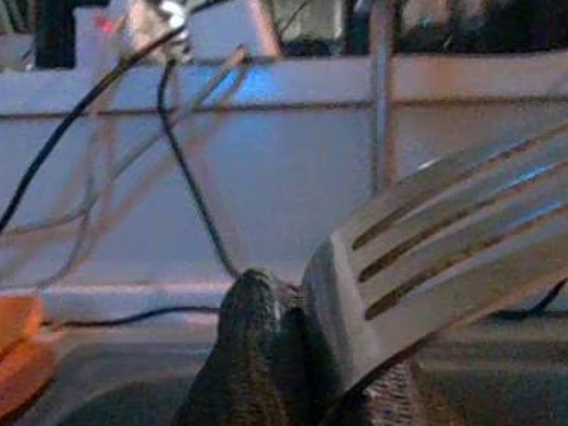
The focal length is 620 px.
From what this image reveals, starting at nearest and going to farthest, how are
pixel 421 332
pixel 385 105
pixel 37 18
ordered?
pixel 421 332 → pixel 385 105 → pixel 37 18

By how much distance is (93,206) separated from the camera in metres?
0.544

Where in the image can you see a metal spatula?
(527,220)

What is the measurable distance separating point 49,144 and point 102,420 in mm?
214

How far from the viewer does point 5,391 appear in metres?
0.385

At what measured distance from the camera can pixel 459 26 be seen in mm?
314

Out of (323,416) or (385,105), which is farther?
(385,105)

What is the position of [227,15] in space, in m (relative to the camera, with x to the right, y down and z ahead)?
(-0.046, -0.156, 0.488)

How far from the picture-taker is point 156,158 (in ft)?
1.774

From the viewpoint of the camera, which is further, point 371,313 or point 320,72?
point 320,72

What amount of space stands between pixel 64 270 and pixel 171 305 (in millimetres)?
108

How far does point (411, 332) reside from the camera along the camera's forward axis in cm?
6.8

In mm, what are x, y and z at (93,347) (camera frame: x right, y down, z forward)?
(-161, 113, 495)

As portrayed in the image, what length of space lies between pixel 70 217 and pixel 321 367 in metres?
0.511

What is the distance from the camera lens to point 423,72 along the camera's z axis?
495 millimetres

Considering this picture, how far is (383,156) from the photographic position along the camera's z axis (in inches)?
18.92

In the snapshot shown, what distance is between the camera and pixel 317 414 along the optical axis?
2.67 inches

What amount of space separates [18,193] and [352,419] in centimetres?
45.6
